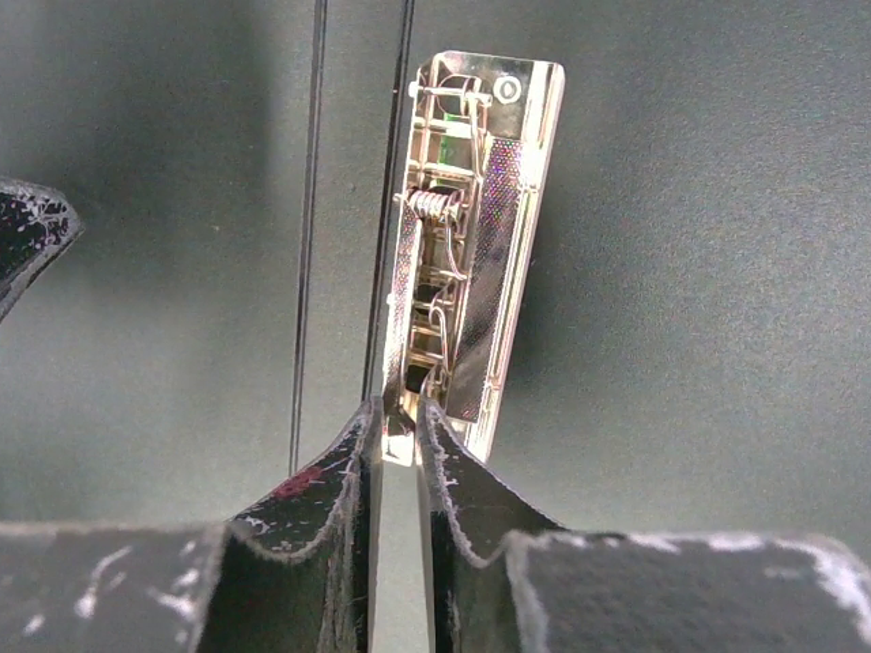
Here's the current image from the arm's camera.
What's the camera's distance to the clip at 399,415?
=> 151mm.
